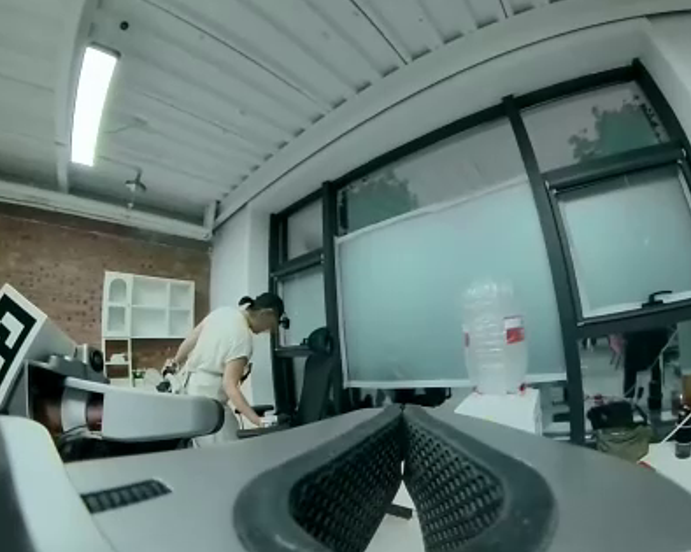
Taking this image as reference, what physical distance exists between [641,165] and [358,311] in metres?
2.109

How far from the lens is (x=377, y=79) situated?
1.676m

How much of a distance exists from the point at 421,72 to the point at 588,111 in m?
1.138

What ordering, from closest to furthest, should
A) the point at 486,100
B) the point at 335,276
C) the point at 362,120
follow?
the point at 486,100
the point at 362,120
the point at 335,276

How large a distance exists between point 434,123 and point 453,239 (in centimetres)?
89.4

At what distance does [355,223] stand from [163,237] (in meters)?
2.416

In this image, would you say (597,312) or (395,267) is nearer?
(597,312)

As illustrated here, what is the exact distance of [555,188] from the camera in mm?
1140

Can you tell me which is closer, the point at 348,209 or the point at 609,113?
the point at 609,113

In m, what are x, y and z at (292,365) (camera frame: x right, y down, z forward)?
(-0.567, 0.915, 2.695)

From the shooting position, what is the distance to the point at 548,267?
1.183 m

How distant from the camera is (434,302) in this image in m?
1.647

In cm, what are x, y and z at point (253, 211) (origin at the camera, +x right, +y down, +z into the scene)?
(-101.4, -69.5, 285.1)

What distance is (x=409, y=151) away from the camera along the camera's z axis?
1.917 m

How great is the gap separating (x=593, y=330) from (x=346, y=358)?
1.731 m

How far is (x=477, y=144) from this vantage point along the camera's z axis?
1.569 metres

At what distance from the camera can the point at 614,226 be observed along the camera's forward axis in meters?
0.943

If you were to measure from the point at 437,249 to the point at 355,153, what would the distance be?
42.13 inches

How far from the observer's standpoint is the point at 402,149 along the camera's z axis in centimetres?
194.6

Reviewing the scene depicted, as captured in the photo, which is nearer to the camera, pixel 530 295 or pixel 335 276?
pixel 530 295

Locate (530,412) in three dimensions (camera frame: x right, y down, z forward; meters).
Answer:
(0.599, 0.472, 0.688)

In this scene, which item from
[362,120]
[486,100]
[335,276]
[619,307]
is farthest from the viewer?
[335,276]

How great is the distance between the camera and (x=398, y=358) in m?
1.787
